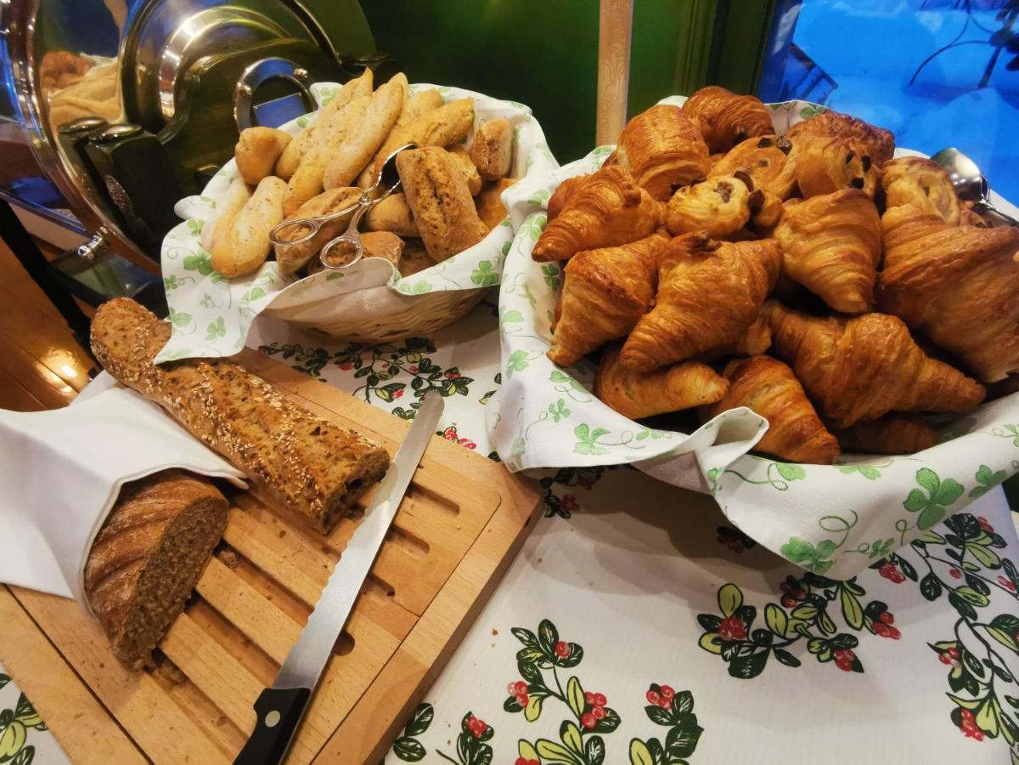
Input: How far into the scene is the spot at pixel (503,603), counting from the camera?
[A] 17.9 cm [B] 27.6 cm [C] 65.3 cm [D] 42.4 cm
Output: D
Input: Camera-to-cloth liner with green leaves at (336,291) range?
[A] 17.6 cm [B] 30.1 cm [C] 51.3 cm
Output: C
Input: Along the viewing direction, how far away is the spot at pixel (918,638)?
[A] 38.6 cm [B] 54.6 cm
Output: A
Input: does the spot at pixel (792,189) sit further than 19 cm away from the lens
[A] No [B] Yes
Output: B
Input: What distance is there between the spot at pixel (503,603) and the cloth liner with green leaves at (336,291)?
[A] 14.0 cm [B] 26.1 cm
Output: B
Input: Report the depth value at the spot at pixel (667,562).
[A] 42.8 cm [B] 22.1 cm
Output: A
